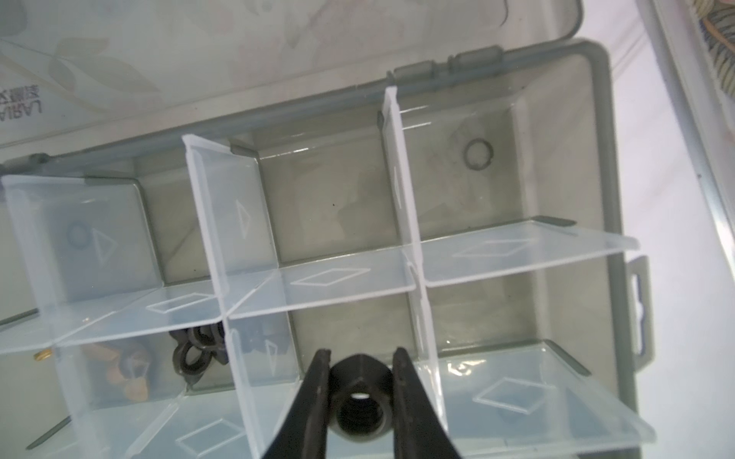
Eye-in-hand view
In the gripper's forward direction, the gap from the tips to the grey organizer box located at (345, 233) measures 6.6 centimeters.
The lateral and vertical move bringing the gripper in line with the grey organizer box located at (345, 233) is 0.9 centimeters left and 1.7 centimeters up.
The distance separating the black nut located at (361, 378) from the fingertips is 1.4 centimeters.
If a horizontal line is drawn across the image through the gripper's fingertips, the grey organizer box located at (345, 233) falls above it.
